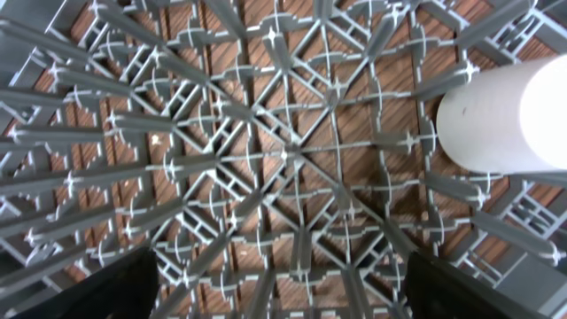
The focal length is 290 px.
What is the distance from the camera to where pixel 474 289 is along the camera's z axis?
0.216 ft

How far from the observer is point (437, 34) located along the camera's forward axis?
0.248 m

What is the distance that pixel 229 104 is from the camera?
226 mm

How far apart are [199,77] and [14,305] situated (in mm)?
260

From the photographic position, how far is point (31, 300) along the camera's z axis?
264 mm

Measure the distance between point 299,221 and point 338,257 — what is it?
47 mm

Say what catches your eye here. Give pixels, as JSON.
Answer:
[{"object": "white cup", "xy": [508, 115]}]

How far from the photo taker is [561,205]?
0.761 ft

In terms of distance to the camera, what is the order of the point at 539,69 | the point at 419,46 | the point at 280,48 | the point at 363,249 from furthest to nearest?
the point at 363,249 → the point at 419,46 → the point at 280,48 → the point at 539,69

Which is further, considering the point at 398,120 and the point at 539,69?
the point at 398,120

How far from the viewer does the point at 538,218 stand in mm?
234

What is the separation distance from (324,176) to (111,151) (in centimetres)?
21.3

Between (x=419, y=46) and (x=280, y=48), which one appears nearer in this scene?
(x=280, y=48)

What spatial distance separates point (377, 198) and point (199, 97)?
0.185 metres

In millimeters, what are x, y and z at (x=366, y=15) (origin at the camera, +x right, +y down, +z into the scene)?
(71, -119, 239)

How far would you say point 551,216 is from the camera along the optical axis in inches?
9.11

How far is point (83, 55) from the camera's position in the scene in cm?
26.3

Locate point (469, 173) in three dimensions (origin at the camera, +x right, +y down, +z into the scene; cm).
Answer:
(15.7, 1.2, 23.7)
